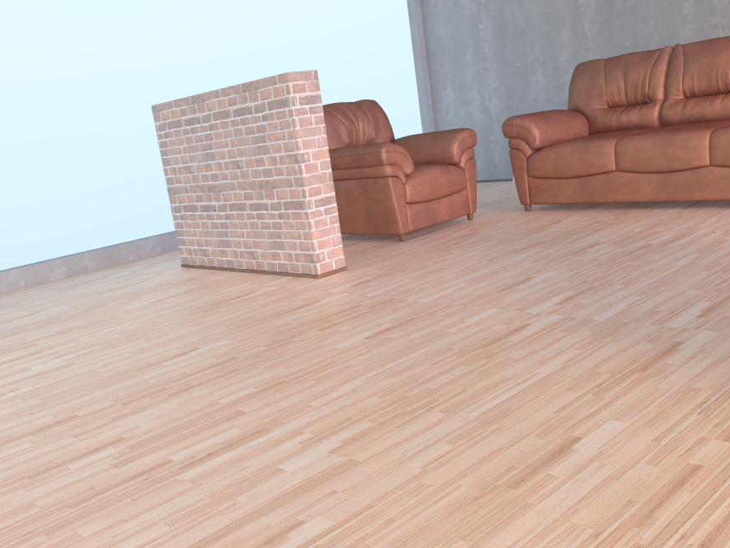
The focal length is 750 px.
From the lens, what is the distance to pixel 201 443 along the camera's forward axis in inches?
77.4

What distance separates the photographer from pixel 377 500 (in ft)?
5.09

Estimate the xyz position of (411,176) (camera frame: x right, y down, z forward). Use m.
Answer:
(0.29, -0.61, 4.71)

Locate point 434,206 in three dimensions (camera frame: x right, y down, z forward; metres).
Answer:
(0.45, -0.43, 4.87)

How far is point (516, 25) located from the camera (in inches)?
271

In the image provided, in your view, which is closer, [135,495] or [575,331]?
[135,495]

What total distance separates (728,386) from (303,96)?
256cm

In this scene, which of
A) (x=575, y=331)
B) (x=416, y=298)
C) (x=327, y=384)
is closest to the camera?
(x=327, y=384)

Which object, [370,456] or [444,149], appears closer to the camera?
[370,456]

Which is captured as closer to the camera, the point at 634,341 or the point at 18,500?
the point at 18,500

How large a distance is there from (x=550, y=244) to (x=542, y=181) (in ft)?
3.98

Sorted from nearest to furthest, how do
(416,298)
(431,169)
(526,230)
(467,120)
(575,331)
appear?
(575,331) → (416,298) → (526,230) → (431,169) → (467,120)

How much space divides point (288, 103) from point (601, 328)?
2.03 m

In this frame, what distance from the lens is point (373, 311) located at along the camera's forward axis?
309 centimetres

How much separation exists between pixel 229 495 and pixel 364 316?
1.44m

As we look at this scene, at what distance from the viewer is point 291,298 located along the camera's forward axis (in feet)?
11.7

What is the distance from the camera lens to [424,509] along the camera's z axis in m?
1.49

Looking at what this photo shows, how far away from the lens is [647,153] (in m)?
4.48

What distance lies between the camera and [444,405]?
6.59 ft

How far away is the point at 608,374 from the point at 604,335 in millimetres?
348

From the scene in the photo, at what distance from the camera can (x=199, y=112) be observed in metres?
4.36

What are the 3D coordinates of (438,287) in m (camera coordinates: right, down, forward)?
(0.33, 0.06, 3.36)

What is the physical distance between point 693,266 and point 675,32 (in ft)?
11.6
